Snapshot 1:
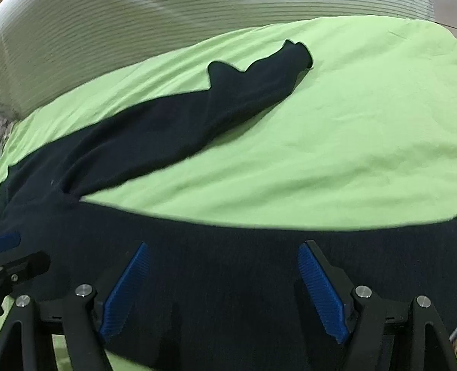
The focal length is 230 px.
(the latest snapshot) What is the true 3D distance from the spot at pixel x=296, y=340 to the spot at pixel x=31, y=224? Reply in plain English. It comes to 34.4 centimetres.
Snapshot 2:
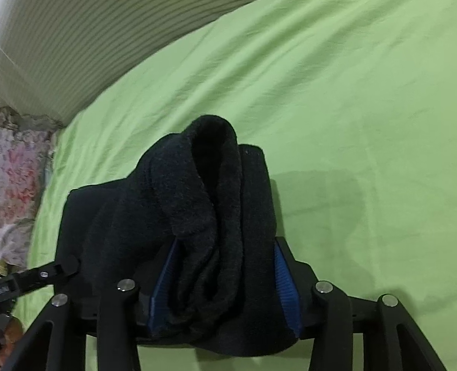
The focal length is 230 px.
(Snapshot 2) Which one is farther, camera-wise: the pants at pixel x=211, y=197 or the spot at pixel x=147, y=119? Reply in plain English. Probably the spot at pixel x=147, y=119.
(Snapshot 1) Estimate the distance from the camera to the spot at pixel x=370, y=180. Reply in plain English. Maybe 17.2 centimetres.
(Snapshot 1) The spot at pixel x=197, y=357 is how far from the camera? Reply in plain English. Estimated at 12.5 centimetres.
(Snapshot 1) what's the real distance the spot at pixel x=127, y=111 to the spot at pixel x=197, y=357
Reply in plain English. It's about 32.5 centimetres.
